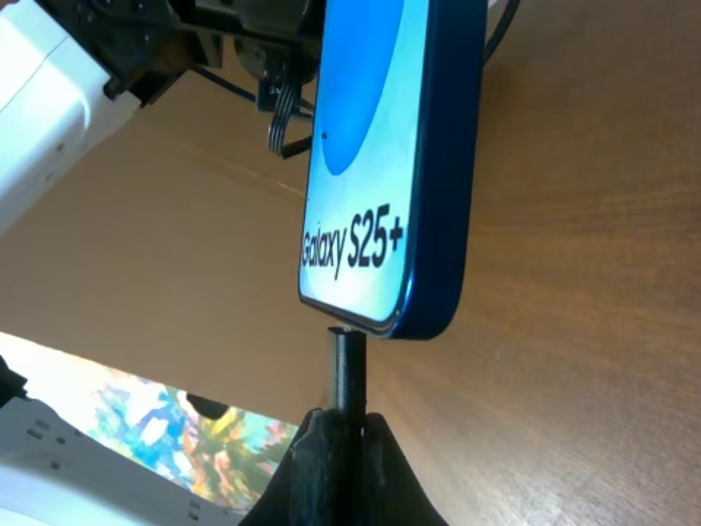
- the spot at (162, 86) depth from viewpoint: 25.9 centimeters
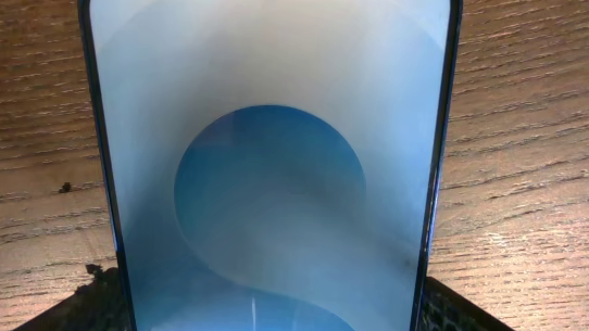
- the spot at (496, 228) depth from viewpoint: 9.6 centimeters
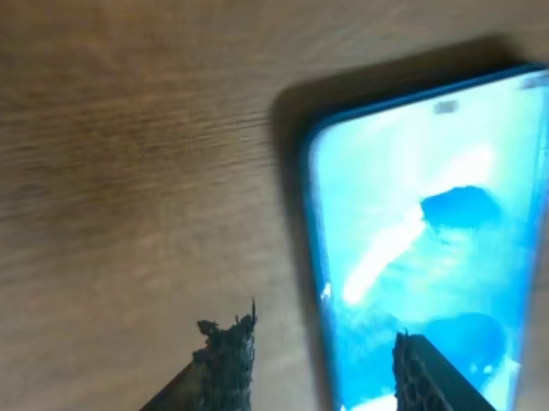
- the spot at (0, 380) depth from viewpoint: 11.6 centimeters
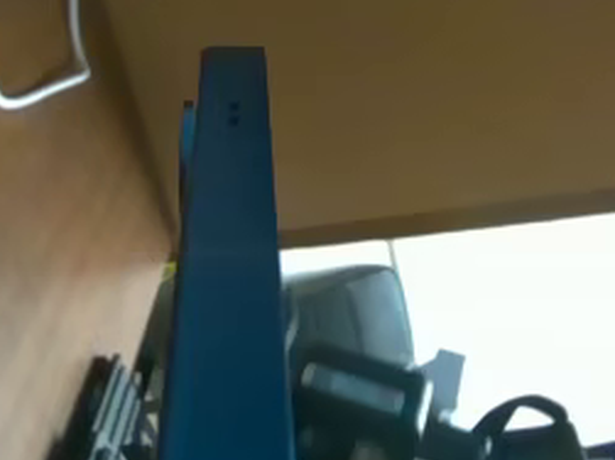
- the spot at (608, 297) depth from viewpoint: 315.5 centimeters
